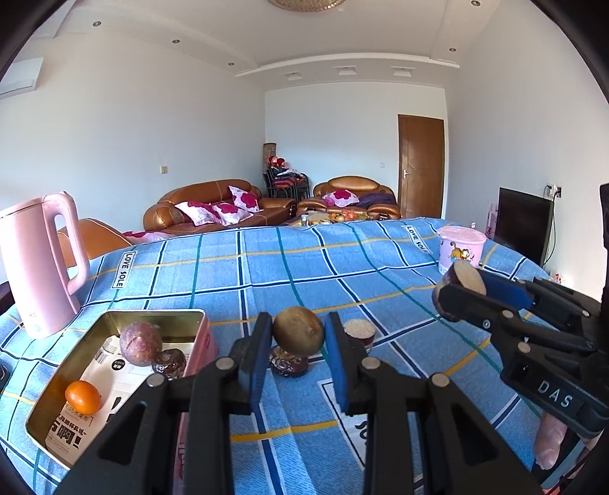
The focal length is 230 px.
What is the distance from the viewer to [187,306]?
30.2cm

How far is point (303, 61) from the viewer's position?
2.657 meters

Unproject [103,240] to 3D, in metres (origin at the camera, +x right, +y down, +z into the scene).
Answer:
(-0.939, -0.099, 0.834)

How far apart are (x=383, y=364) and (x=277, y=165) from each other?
4278 mm

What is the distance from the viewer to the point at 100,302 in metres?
0.289

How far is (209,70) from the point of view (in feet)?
8.062

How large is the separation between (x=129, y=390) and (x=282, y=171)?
412.9 centimetres

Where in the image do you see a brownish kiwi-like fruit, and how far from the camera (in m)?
(298, 330), 0.111 m

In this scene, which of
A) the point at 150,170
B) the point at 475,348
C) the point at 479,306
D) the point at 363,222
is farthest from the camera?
the point at 150,170

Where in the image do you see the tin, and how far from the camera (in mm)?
(113, 313), 212 mm

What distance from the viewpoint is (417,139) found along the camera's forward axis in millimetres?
3377

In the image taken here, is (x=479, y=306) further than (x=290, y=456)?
No

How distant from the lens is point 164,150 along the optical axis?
2.223m

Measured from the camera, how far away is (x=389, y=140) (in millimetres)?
3557

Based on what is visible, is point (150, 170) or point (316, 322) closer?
point (316, 322)

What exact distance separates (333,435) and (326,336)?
9.7 centimetres

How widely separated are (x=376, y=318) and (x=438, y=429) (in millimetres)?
241

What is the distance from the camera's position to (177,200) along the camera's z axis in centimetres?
228.3

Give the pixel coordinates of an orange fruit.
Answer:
(83,396)

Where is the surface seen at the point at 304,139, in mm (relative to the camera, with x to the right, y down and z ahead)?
(130, -2301, 4026)

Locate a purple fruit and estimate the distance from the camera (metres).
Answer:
(141, 344), 0.177 metres
